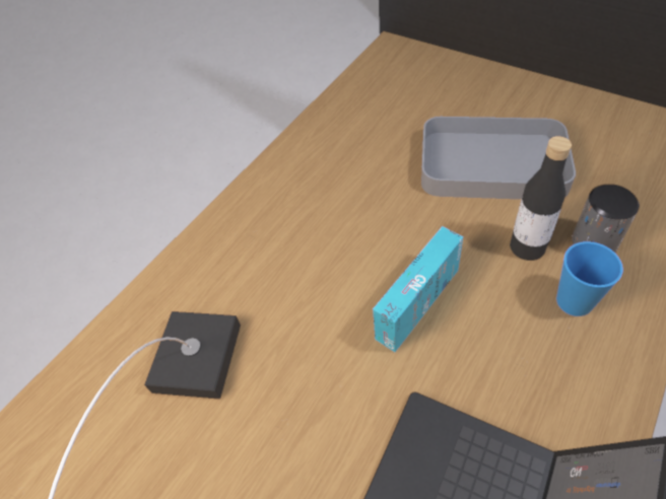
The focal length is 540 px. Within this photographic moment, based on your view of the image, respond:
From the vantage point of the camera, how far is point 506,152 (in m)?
1.034

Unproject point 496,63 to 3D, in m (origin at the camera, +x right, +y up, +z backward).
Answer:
(0.381, 0.432, -1.217)

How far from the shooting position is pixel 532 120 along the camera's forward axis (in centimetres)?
102.9

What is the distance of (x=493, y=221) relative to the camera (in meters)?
0.936

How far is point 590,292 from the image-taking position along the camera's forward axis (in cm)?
73.9

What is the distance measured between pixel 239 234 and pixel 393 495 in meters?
0.512

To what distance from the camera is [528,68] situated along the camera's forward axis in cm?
118.6

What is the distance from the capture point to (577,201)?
3.104 ft

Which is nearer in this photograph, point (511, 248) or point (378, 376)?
point (378, 376)

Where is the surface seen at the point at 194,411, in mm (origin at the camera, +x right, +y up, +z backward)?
(-198, -231, -780)

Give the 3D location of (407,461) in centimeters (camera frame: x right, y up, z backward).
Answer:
(9.7, -27.6, -69.6)

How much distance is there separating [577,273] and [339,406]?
1.365 feet

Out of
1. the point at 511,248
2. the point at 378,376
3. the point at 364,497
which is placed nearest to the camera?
the point at 364,497

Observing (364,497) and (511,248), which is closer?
(364,497)

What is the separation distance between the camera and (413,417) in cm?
73.0

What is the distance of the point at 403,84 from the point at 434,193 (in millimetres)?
348

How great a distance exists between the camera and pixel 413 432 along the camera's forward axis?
717 mm

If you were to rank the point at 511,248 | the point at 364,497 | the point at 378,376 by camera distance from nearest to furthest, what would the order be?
the point at 364,497
the point at 378,376
the point at 511,248

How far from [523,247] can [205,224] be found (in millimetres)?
563

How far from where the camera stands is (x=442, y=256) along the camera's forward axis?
2.593ft

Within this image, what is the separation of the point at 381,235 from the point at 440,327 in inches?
8.02

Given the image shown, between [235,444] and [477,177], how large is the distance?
2.058ft
